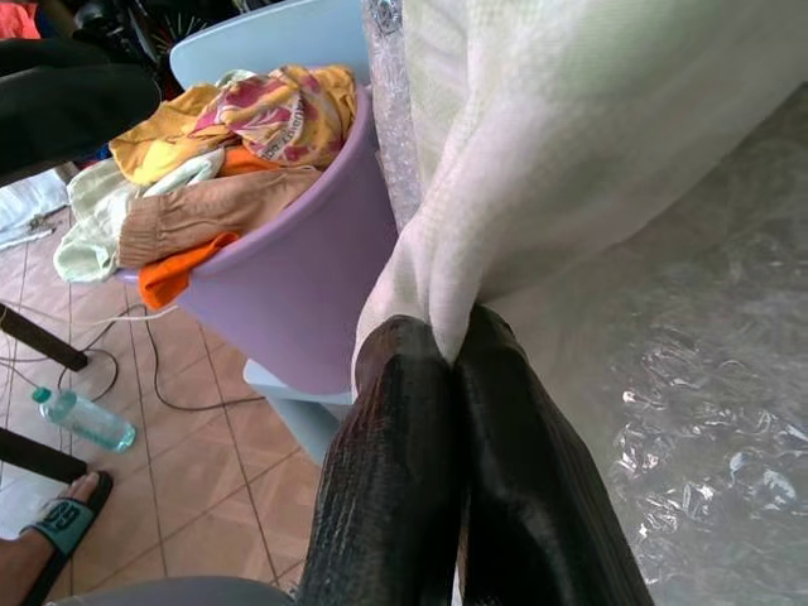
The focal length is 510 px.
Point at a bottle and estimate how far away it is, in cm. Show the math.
Position in the image: (83, 415)
Endpoints: (75, 433), (91, 400)
Size in pixels = √((91 - 75)² + (433 - 400)²) = 37 px
True size ≈ 7.3 cm
Distance = focal length · true size / size in pixels = 510 · 7.3 / 37 = 100.6 cm
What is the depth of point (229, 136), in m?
0.50
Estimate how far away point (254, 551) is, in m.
0.90
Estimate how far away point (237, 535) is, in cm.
92.9
